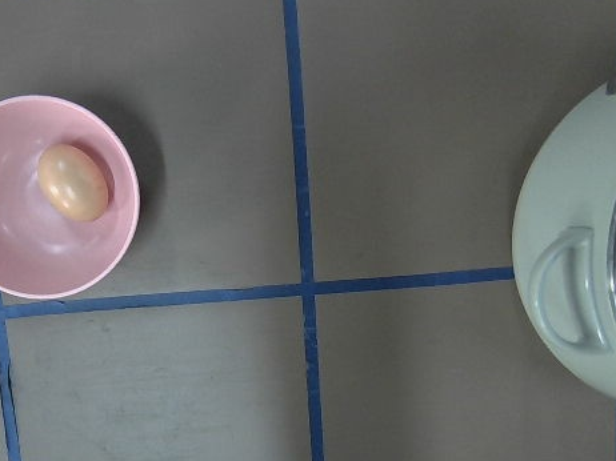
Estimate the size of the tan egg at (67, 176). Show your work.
Physical size ≈ 5.9 cm
Edge pixels: (45, 150), (100, 215)
Size in the image = sqrt((100 - 45)^2 + (215 - 150)^2) = 85 px
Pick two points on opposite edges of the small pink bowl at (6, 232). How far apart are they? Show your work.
Physical size ≈ 13.4 cm
Edge pixels: (38, 96), (38, 297)
Size in the image = 297 - 96 = 201 px
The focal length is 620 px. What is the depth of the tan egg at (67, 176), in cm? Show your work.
Depth = focal length * physical size / size in the image = 620 * 5.9 / 85 = 43.0 cm
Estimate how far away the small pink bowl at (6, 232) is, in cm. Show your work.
Depth = focal length * physical size / size in the image = 620 * 13.4 / 201 = 41.3 cm
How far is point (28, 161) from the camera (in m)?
0.452
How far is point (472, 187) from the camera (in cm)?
46.3
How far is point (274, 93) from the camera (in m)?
0.456
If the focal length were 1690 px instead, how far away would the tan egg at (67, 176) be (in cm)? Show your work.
Depth = focal length * physical size / size in the image = 1690 * 5.9 / 85 = 117.3 cm
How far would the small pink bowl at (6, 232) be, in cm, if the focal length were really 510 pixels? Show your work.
Depth = focal length * physical size / size in the image = 510 * 13.4 / 201 = 34.0 cm
